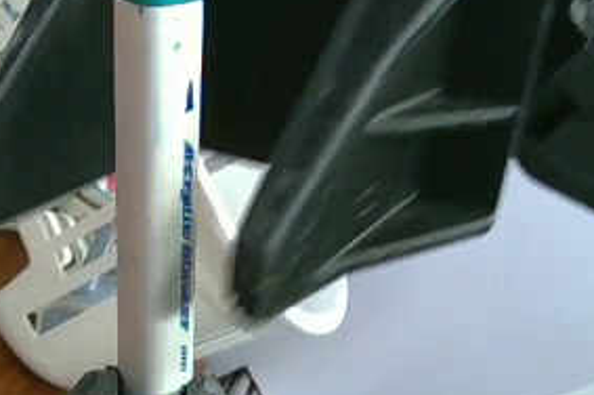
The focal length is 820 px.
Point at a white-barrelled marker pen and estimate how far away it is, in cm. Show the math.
Location: (154, 215)
Endpoints: (116, 136), (198, 136)
Apparent size = 198 - 116 = 82 px
Physical size ~ 1.2 cm
Depth = focal length * physical size / apparent size = 820 * 1.2 / 82 = 12.0 cm
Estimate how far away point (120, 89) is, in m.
0.119
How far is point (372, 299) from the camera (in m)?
0.761
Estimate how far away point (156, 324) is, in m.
0.135
